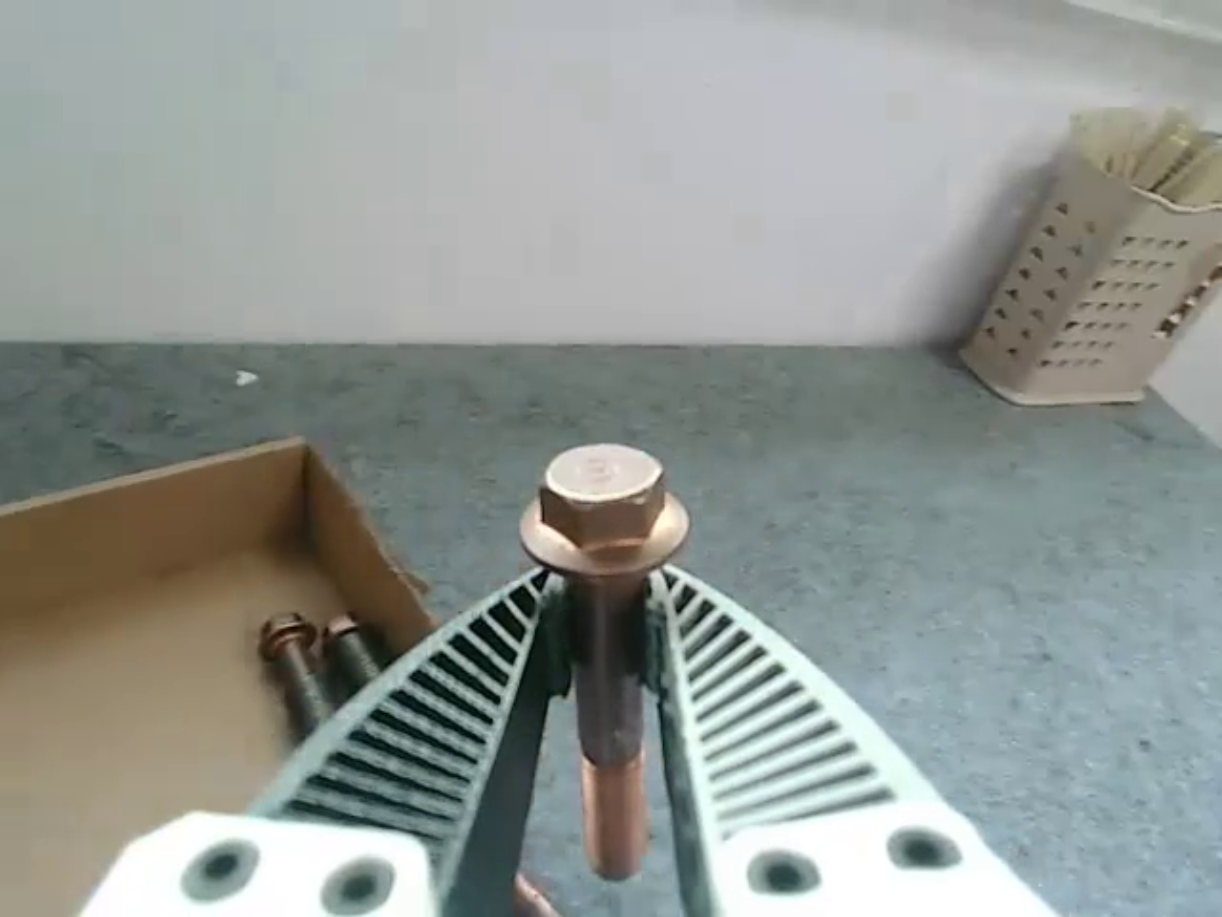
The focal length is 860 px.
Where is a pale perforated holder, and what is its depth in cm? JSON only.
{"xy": [1108, 258], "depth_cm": 56.1}
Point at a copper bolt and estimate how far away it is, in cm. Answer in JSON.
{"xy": [606, 514], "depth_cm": 11.2}
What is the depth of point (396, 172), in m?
0.431
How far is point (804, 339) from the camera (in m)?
0.613
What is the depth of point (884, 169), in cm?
53.9
